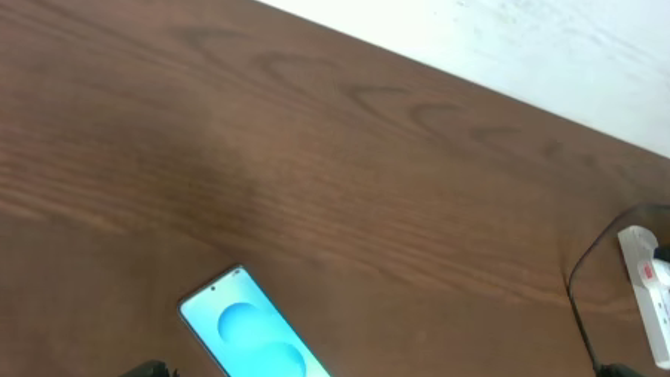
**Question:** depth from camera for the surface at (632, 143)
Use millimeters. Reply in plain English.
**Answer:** From the lens, the surface at (632, 143) is about 837 mm away.

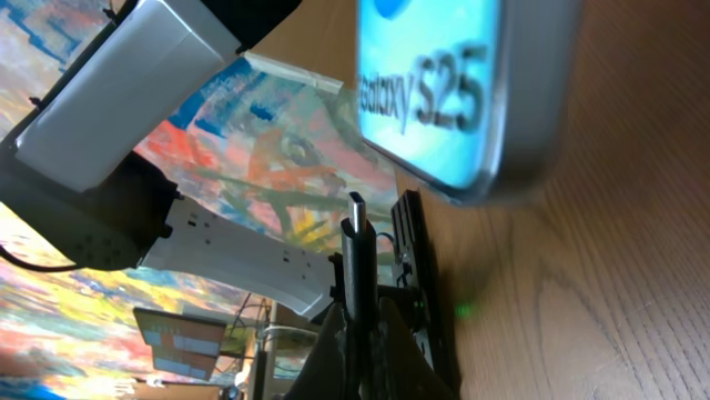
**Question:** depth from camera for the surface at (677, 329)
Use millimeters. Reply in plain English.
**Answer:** From the lens, the surface at (677, 329) is about 236 mm away.

